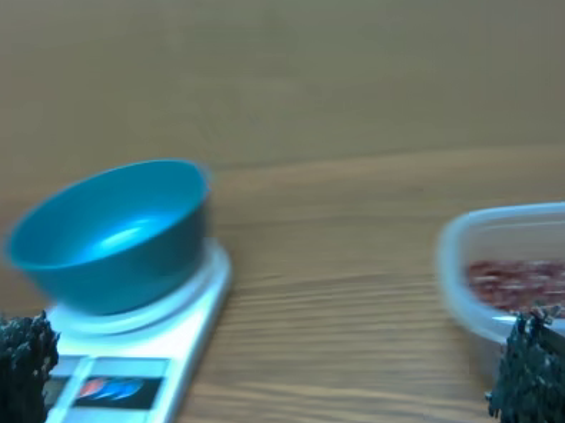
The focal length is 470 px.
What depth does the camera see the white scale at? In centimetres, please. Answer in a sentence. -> The z-distance from the camera to the white scale is 31.6cm.
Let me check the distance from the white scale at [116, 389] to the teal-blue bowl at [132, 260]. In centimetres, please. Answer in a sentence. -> The distance from the white scale at [116, 389] to the teal-blue bowl at [132, 260] is 8.8cm.
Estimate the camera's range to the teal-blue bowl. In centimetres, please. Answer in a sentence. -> The teal-blue bowl sits 32.2cm from the camera.
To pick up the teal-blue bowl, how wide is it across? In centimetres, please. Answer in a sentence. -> For the teal-blue bowl, the width is 13.5cm.
